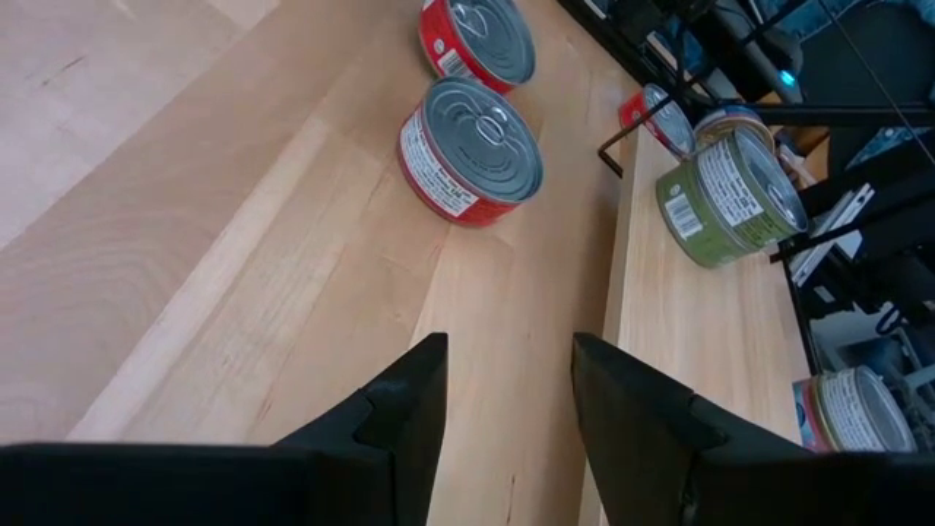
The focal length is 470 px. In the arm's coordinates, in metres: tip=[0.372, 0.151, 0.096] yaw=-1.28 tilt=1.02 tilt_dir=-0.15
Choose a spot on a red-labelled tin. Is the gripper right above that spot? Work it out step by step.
Red-labelled tin: pixel (475, 37)
Going straight down, the gripper lands at: (340, 434)
Offset right in the image: about 0.045 m
Offset up in the image: about 0.258 m
Image right, in the arm's axes = (cos(yaw), sin(yaw)) = (cos(-1.28), sin(-1.28)) = (0.287, -0.958)
Image up, in the arm's axes = (-sin(yaw), cos(yaw)) = (0.958, 0.287)
Move = offset right * image right + offset up * image up = 0.045 * (0.287, -0.958) + 0.258 * (0.958, 0.287) = (0.260, 0.031) m
Goal = tip + move = (0.372, 0.151) + (0.260, 0.031) = (0.632, 0.182) m
Distance to move = sqrt(0.260^2 + 0.031^2) = 0.262 m
Lined up (within 0.02 m)? 0.262 >= 0.02, so no
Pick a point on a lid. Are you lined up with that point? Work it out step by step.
Lid: pixel (482, 139)
Going straight down, the gripper lands at: (340, 434)
Offset right in the image: about 0.050 m
Offset up in the image: about 0.164 m
Image right, in the arm's axes = (cos(yaw), sin(yaw)) = (cos(-1.28), sin(-1.28)) = (0.287, -0.958)
Image up, in the arm's axes = (-sin(yaw), cos(yaw)) = (0.958, 0.287)
Move = offset right * image right + offset up * image up = 0.050 * (0.287, -0.958) + 0.164 * (0.958, 0.287) = (0.171, -0.001) m
Goal = tip + move = (0.372, 0.151) + (0.171, -0.001) = (0.543, 0.150) m
Distance to move = sqrt(0.171^2 + (-0.001)^2) = 0.171 m
Lined up (within 0.02 m)? 0.171 >= 0.02, so no
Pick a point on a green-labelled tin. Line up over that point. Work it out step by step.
Green-labelled tin: pixel (732, 209)
Going straight down, the gripper lands at: (340, 434)
Offset right in the image: about 0.222 m
Offset up in the image: about 0.156 m
Image right, in the arm's axes = (cos(yaw), sin(yaw)) = (cos(-1.28), sin(-1.28)) = (0.287, -0.958)
Image up, in the arm's axes = (-sin(yaw), cos(yaw)) = (0.958, 0.287)
Move = offset right * image right + offset up * image up = 0.222 * (0.287, -0.958) + 0.156 * (0.958, 0.287) = (0.213, -0.168) m
Goal = tip + move = (0.372, 0.151) + (0.213, -0.168) = (0.585, -0.017) m
Distance to move = sqrt(0.213^2 + (-0.168)^2) = 0.271 m
Already lined up (within 0.02 m)? 0.271 >= 0.02, so no
